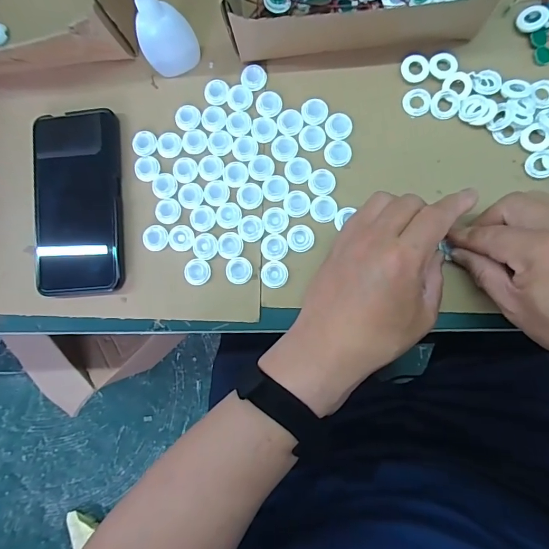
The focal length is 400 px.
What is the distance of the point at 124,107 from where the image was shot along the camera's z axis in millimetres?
369

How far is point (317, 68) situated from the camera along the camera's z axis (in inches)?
14.03

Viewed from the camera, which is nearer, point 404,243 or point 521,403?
point 404,243

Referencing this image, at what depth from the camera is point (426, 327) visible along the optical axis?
292 millimetres

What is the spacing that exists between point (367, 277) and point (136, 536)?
22.6 centimetres

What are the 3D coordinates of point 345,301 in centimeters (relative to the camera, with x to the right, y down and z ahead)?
(5.0, 1.9, 28.1)

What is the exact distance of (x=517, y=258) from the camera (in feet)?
0.857

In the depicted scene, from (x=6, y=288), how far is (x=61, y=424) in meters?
0.887

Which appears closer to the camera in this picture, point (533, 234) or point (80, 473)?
point (533, 234)

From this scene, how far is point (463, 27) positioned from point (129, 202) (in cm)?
32.3

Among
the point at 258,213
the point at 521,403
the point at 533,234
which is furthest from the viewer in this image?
the point at 521,403

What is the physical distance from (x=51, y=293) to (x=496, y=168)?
397 mm

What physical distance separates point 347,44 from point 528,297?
0.246 metres

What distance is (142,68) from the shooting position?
14.64 inches

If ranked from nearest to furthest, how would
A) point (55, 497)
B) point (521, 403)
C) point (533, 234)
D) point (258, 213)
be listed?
point (533, 234) → point (258, 213) → point (521, 403) → point (55, 497)

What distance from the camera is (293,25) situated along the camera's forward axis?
308 millimetres

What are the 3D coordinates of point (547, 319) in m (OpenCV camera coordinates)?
(0.171, 0.028, 0.252)

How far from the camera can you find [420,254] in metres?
0.268

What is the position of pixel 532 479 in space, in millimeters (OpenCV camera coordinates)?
(270, 215, 422)

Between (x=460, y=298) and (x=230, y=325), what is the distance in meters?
0.193

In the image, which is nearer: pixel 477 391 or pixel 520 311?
pixel 520 311

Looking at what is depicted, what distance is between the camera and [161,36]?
32.0cm

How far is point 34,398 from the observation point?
110.5cm
